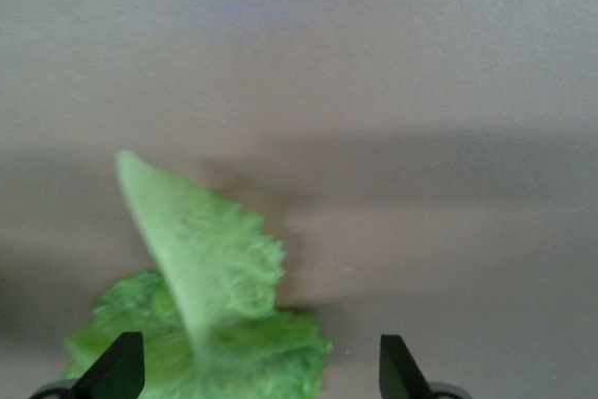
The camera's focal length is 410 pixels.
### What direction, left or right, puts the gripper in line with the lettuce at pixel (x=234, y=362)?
Hmm, left.

